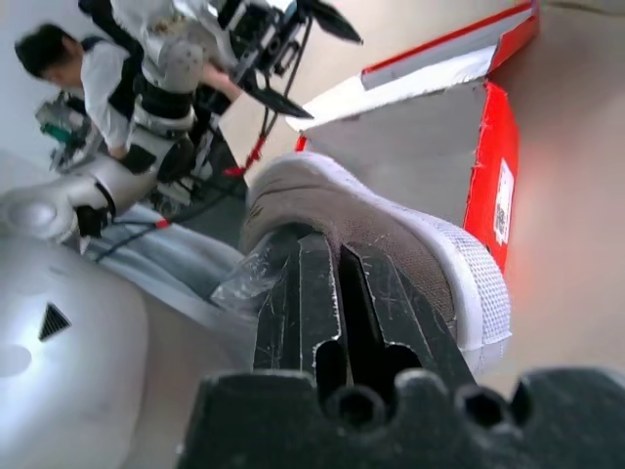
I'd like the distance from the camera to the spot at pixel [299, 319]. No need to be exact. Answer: 7 centimeters.
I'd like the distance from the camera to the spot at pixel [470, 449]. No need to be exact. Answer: 5 centimeters.
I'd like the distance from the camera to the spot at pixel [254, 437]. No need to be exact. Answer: 5 centimeters.
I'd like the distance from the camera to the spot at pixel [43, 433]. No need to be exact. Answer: 21 centimeters.
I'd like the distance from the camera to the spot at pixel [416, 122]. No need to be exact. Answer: 33 centimeters.
